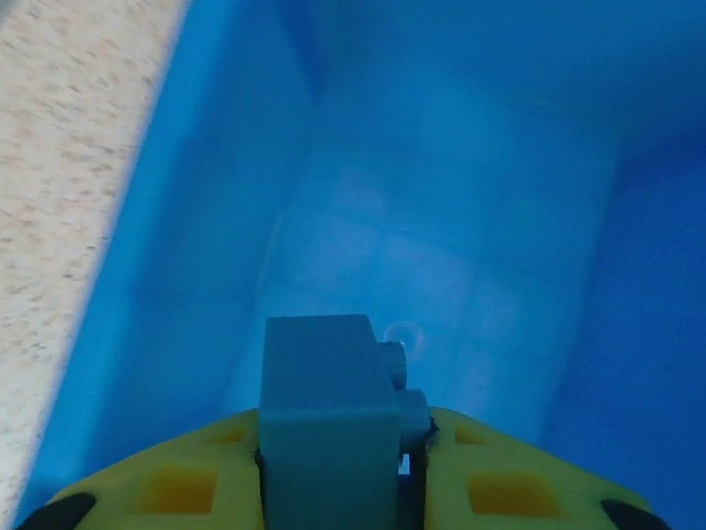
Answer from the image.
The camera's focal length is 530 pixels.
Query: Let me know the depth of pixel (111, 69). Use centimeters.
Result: around 23.1 cm
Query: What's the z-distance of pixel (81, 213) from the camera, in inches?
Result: around 9.0 in
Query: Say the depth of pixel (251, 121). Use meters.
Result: around 0.144 m
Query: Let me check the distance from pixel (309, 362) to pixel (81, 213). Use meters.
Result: around 0.192 m
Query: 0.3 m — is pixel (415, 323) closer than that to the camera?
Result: yes
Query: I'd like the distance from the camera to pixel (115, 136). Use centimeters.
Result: around 22.9 cm
